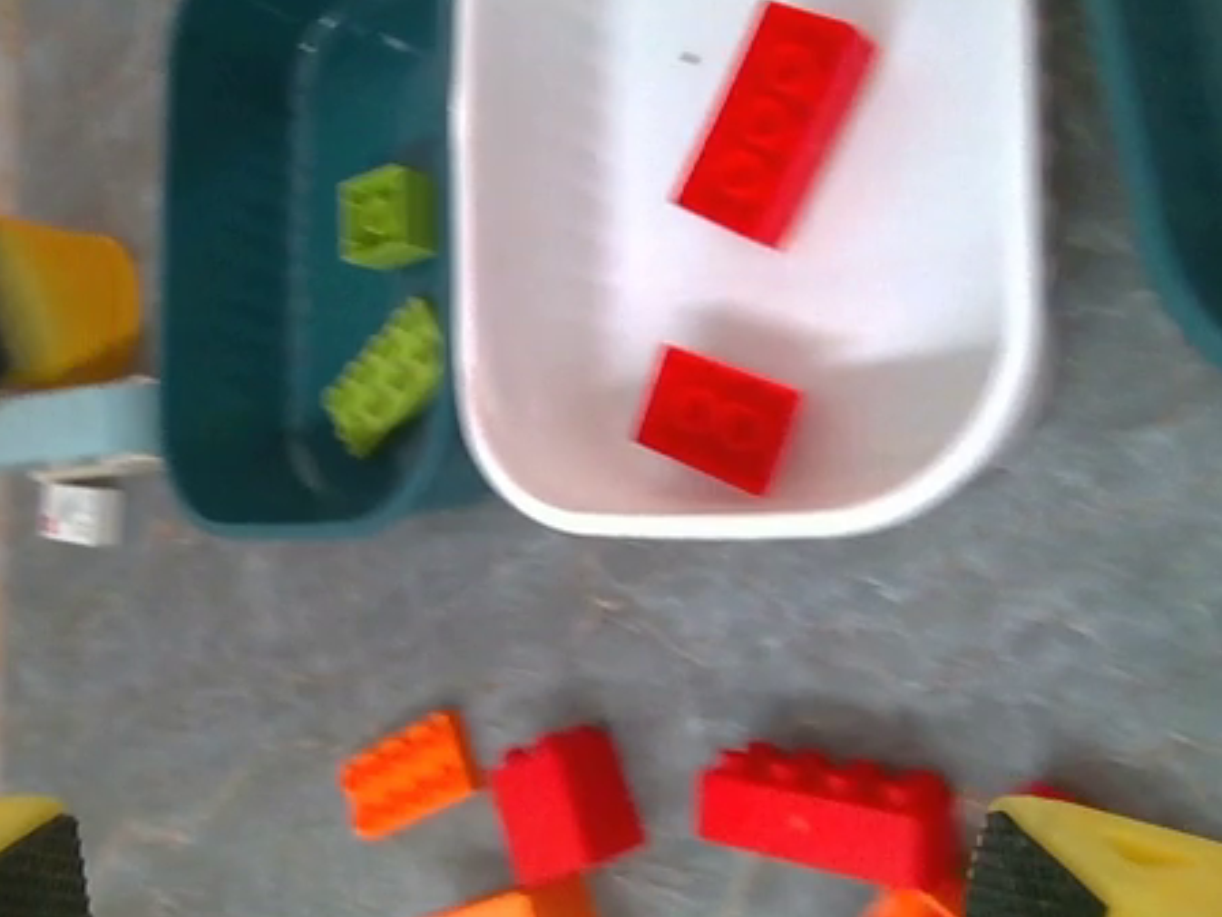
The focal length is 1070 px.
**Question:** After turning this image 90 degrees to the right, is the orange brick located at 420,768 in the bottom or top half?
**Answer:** top

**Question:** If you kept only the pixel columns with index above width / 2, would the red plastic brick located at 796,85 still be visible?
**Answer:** yes

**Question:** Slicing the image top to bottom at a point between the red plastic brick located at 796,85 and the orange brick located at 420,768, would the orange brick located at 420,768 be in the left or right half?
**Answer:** left

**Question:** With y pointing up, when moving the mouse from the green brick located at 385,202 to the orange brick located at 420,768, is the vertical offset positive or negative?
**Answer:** negative

